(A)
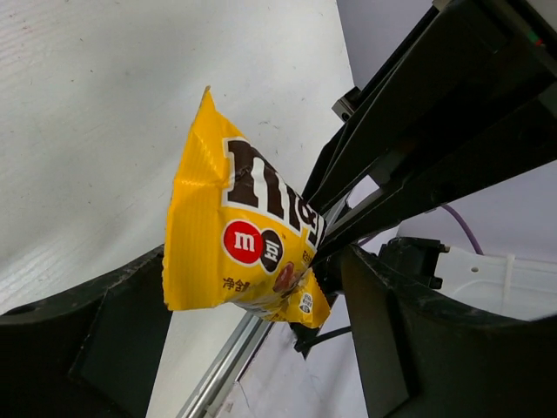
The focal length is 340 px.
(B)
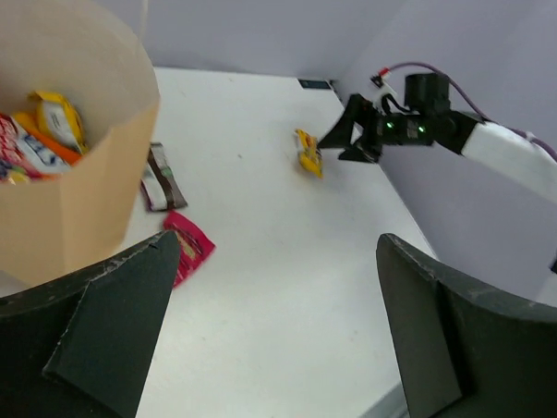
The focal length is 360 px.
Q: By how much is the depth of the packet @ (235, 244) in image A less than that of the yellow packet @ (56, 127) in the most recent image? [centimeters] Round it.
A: 26 cm
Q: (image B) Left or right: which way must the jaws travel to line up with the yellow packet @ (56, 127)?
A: left
